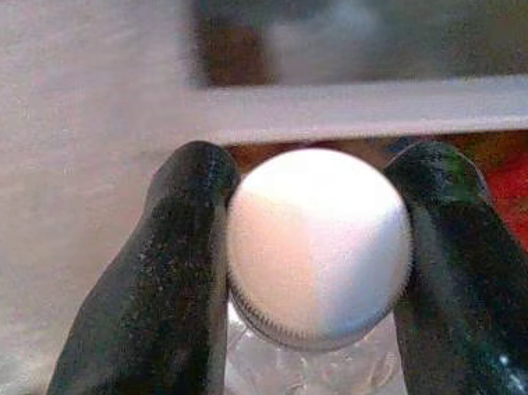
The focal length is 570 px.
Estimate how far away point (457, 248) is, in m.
0.071
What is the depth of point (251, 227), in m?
0.082
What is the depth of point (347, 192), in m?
0.083
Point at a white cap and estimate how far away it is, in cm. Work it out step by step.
Position in the image: (316, 227)
Endpoints: (319, 149), (319, 349)
Span in pixels = 349 - 149 = 200 px
Actual span ≈ 2.9 cm
Distance from the camera = focal length × actual span / span in pixels = 570 × 2.9 / 200 = 8.3 cm
